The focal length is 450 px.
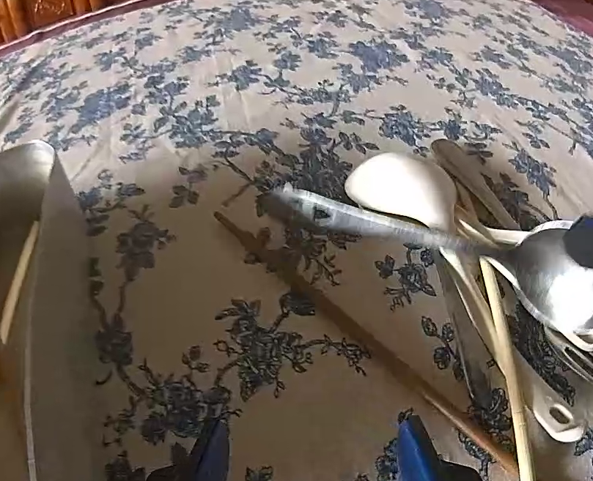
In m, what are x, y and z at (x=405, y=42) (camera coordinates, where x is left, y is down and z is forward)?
(-0.098, -0.188, 0.384)

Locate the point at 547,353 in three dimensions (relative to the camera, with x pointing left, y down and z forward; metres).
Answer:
(-0.105, 0.044, 0.163)

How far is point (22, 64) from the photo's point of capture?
1.462 feet

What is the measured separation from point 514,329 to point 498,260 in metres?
0.030

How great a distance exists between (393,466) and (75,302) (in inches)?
5.48

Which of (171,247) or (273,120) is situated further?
(273,120)

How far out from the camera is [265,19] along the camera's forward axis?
44.0 centimetres

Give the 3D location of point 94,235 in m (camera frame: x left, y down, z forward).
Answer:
(0.107, -0.006, 0.223)

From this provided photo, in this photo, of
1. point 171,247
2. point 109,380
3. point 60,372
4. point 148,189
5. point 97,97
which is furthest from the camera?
point 97,97

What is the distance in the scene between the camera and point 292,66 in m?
0.347

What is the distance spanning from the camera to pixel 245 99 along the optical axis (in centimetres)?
31.1

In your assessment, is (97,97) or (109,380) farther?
(97,97)

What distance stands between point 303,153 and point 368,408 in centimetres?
15.6

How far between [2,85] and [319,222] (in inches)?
16.97

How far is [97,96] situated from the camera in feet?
1.121

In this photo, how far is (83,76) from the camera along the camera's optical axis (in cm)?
37.8

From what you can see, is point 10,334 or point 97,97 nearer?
point 10,334

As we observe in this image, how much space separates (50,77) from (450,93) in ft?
1.229

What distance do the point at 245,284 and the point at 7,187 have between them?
0.463ft

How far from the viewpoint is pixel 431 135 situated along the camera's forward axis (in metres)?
0.272

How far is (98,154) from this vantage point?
0.276m

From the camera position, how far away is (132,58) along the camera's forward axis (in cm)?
39.3

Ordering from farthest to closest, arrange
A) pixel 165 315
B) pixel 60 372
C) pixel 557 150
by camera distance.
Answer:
pixel 557 150, pixel 165 315, pixel 60 372
